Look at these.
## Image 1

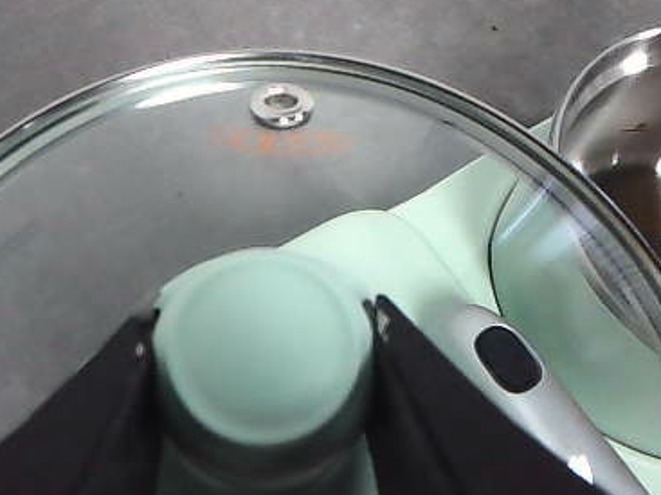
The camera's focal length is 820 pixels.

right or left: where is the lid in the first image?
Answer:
Left.
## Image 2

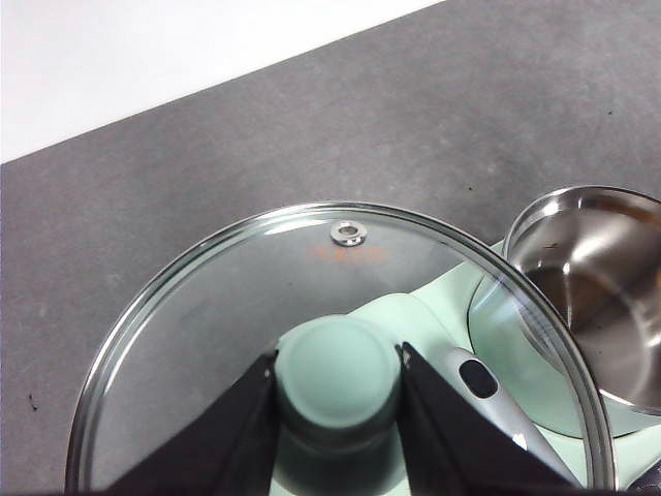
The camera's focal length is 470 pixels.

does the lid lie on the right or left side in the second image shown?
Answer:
Left.
